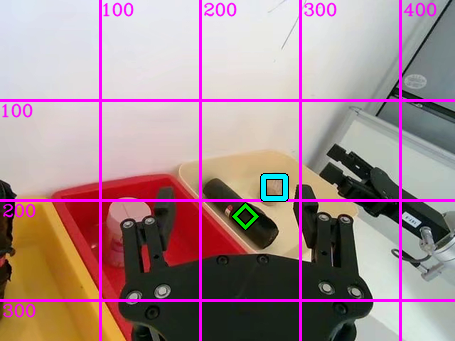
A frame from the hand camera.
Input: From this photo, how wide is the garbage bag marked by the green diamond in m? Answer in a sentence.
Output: The garbage bag marked by the green diamond is roughly 0.047 metres across.
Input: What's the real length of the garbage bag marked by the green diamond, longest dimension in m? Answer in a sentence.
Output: Judging from the image, the garbage bag marked by the green diamond is about 0.175 metres long.
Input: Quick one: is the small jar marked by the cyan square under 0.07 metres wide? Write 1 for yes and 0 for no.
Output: 1
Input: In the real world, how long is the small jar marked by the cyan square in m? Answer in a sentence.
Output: At full length, the small jar marked by the cyan square measures close to 0.090 metres.
